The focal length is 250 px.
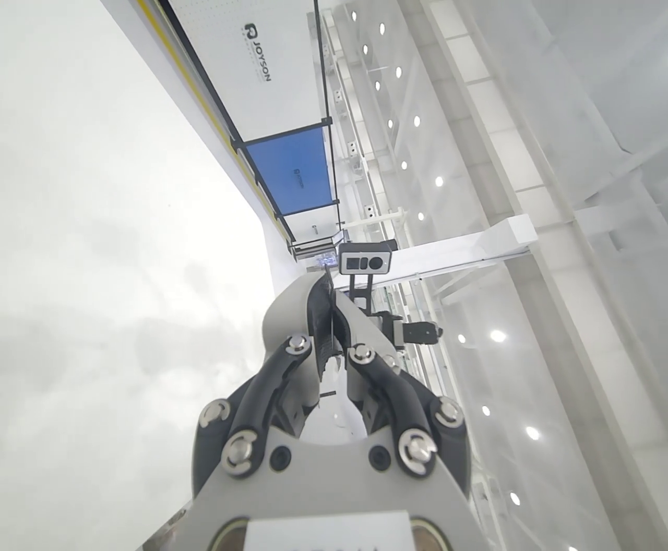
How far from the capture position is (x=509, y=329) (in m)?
3.258

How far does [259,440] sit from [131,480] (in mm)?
235

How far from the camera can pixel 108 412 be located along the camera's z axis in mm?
194

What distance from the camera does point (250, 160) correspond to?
94.03 inches

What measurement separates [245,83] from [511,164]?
2.872 metres

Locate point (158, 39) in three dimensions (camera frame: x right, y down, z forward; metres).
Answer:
(-1.041, -1.538, 1.383)

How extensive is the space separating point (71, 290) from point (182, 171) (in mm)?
278

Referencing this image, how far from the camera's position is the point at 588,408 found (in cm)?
232.4

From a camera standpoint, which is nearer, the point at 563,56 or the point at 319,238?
the point at 563,56

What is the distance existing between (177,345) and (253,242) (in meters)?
0.416

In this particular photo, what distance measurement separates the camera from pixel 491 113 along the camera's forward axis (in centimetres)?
284.3

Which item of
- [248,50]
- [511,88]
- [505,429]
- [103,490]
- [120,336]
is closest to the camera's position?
[103,490]

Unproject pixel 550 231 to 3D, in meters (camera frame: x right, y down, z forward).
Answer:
(2.316, -0.627, 2.426)

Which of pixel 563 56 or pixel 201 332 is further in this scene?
pixel 563 56

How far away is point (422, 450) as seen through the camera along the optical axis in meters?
0.061

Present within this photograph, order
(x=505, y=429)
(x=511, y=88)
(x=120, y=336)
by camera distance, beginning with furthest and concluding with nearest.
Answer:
(x=505, y=429)
(x=511, y=88)
(x=120, y=336)

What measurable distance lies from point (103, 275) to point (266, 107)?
90.81 inches

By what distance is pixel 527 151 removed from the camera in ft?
8.786

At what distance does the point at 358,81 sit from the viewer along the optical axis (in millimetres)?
5364

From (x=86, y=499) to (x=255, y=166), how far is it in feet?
9.153

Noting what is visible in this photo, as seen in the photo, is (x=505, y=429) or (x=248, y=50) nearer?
(x=248, y=50)

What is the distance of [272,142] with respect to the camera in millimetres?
2242

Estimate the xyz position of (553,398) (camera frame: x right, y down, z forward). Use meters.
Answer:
(2.669, 1.269, 2.739)
